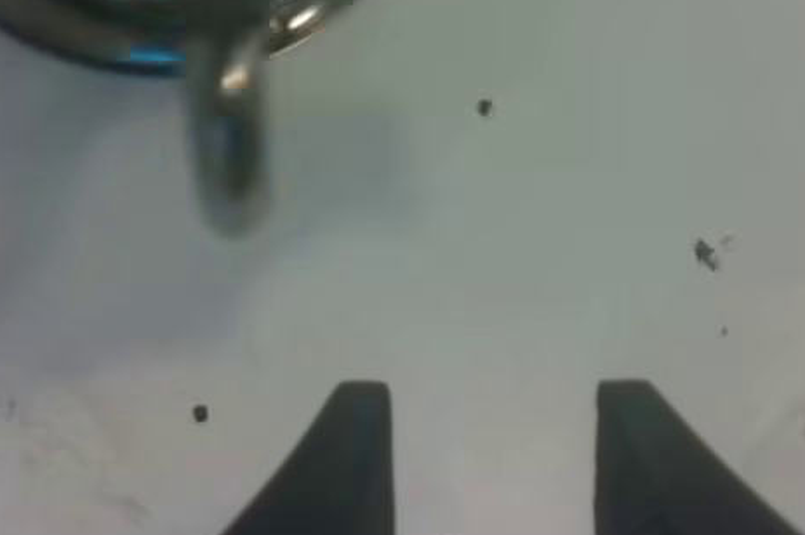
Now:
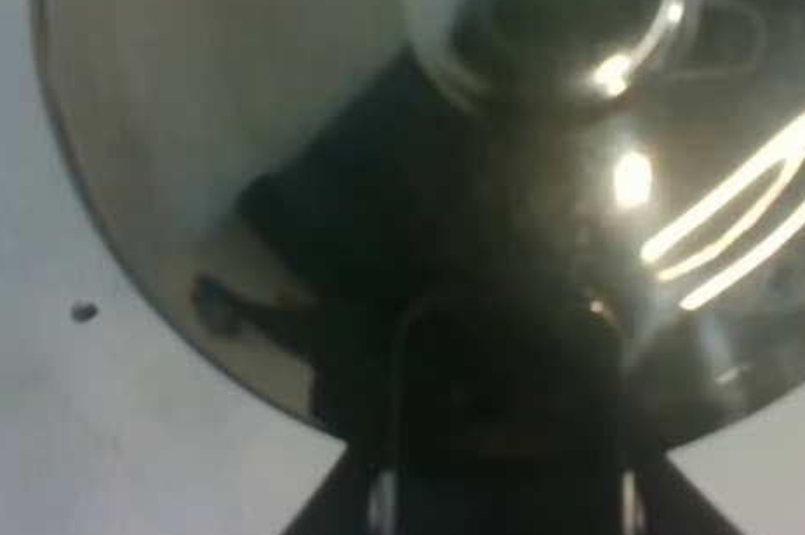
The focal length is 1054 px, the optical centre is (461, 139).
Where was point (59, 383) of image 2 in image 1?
out of view
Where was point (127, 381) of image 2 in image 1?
out of view
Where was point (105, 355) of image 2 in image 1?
out of view
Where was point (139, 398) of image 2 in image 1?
out of view
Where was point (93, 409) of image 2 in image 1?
out of view
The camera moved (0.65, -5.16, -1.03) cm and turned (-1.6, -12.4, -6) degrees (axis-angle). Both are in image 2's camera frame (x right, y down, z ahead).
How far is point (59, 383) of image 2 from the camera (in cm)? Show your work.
In image 1: out of view, so can't triangulate
Estimated depth ≈ 21.3 cm
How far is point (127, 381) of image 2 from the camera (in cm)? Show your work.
In image 1: out of view, so can't triangulate
Estimated depth ≈ 21.4 cm
